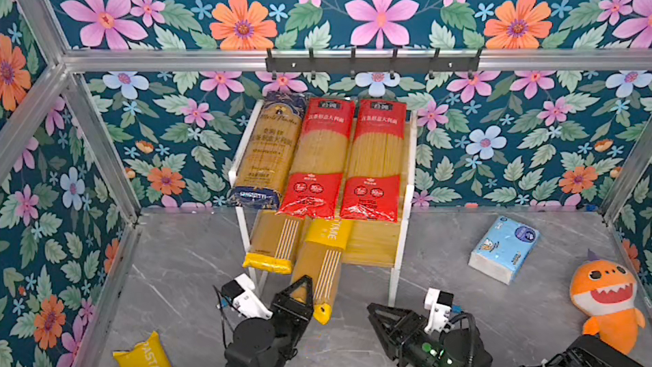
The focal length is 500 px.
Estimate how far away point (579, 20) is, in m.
0.902
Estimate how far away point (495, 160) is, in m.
1.153
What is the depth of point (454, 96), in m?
1.035
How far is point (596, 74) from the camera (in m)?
0.990
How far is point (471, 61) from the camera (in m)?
0.933
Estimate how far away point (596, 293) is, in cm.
97.9
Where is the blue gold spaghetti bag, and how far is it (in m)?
(268, 155), 0.818 m
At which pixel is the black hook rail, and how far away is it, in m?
(312, 65), 0.934 m
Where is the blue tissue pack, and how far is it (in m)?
(503, 251), 1.077 m
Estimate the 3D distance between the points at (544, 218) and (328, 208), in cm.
69.6
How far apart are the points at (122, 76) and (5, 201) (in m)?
0.335
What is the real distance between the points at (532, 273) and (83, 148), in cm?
101.2
